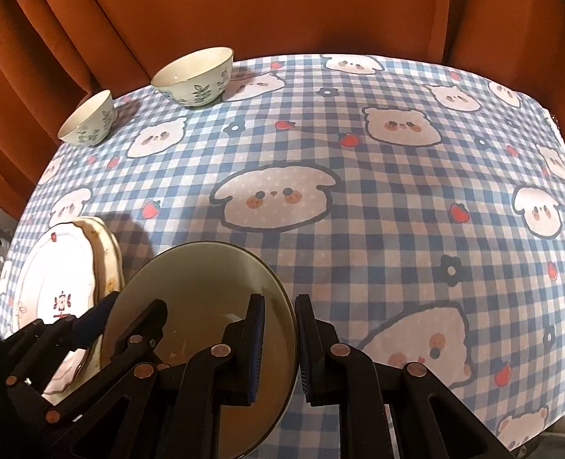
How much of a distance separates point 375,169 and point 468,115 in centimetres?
23.0

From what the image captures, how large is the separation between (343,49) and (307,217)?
364 mm

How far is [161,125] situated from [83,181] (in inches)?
6.33

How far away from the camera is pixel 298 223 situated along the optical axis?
21.7 cm

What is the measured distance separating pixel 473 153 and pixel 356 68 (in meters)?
0.241

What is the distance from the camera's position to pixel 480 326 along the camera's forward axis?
0.150 meters

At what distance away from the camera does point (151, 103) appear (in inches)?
14.96

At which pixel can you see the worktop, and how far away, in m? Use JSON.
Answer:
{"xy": [381, 213], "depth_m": 0.211}

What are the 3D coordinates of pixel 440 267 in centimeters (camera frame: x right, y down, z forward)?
(13.5, 3.1, 18.1)

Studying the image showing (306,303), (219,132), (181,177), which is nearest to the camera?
(306,303)

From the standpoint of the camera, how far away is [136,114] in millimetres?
372

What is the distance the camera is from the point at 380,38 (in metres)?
0.321

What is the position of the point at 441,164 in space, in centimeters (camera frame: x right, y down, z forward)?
(17.8, -7.5, 23.2)

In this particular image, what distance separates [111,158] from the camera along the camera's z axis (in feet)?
1.030

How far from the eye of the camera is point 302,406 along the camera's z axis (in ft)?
0.477

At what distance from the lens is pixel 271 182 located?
243mm

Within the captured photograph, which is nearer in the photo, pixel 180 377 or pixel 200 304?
pixel 180 377

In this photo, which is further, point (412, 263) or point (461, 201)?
point (461, 201)
